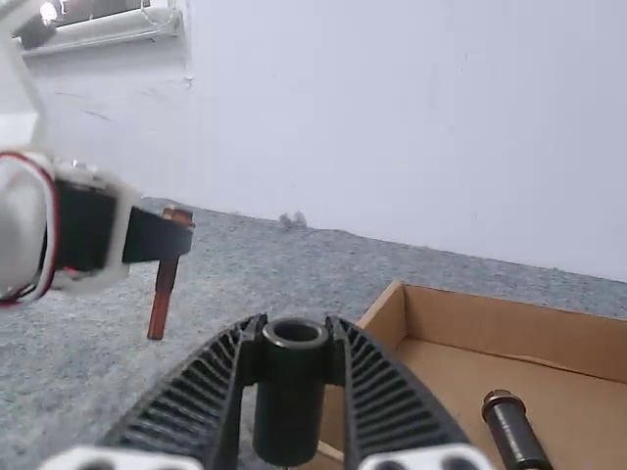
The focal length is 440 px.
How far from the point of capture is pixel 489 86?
1.267 ft

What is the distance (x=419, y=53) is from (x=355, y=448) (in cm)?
40.2

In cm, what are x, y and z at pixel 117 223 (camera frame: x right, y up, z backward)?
(-7.7, 0.4, -16.6)

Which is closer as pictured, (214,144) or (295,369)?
(295,369)

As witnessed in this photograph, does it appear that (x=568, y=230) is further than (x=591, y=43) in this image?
Yes

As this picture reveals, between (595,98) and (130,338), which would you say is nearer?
(130,338)

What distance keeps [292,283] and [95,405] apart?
0.180 m

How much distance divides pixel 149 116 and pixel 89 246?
54.7 cm

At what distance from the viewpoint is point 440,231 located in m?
0.444

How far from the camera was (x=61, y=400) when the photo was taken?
0.796ft

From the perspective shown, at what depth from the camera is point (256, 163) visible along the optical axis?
55.6 cm

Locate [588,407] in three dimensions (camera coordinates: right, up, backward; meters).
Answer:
(0.135, -0.088, -0.226)

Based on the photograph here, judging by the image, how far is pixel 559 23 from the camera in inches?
13.66

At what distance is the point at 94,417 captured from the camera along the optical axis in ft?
0.752

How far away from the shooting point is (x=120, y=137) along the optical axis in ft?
2.290

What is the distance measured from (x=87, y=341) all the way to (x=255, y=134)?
1.058 ft

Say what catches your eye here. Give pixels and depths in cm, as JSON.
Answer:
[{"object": "box", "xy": [509, 334], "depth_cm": 26.1}, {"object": "black sleeve", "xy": [291, 387], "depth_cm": 11.1}]

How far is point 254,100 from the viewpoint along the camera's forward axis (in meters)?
0.530
